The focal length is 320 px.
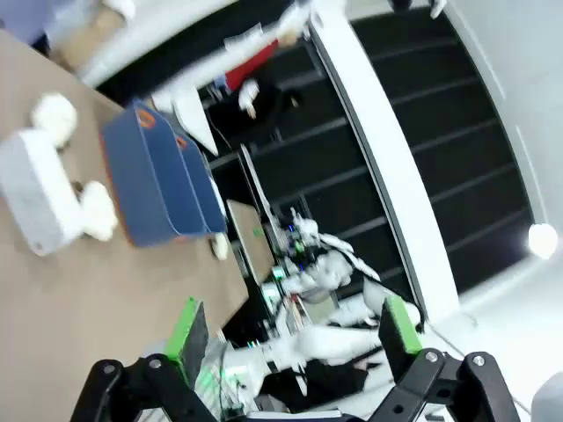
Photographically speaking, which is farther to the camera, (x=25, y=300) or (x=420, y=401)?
(x=25, y=300)

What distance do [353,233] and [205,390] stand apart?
3974 mm

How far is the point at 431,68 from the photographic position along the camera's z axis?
4.195 meters

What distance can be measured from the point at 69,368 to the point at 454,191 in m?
4.750

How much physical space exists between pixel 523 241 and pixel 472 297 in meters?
1.265

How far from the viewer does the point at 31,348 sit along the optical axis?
23.6cm

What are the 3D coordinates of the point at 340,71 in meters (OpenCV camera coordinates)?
(0.889, -2.133, 4.351)

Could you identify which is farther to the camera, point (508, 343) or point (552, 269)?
point (552, 269)

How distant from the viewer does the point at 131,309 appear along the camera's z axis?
1.499 feet

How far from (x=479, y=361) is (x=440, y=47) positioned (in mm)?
5522

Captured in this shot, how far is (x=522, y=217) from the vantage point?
3986mm

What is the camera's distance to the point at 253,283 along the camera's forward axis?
2096mm

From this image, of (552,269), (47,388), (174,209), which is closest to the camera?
(47,388)

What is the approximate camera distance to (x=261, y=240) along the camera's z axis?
2.773 meters

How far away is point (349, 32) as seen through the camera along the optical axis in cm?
434.3

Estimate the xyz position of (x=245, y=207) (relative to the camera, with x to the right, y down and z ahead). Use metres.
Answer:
(-0.293, -0.066, 2.673)

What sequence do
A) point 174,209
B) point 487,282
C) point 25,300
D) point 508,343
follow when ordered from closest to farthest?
point 25,300, point 174,209, point 508,343, point 487,282

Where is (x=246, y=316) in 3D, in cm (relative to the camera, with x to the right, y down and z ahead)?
(-23.4, 69.1, 212.3)

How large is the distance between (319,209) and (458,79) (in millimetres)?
3054

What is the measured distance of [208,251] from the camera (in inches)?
38.35

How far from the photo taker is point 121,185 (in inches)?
20.82

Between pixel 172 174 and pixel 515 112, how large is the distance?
4949mm

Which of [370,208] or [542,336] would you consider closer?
[542,336]
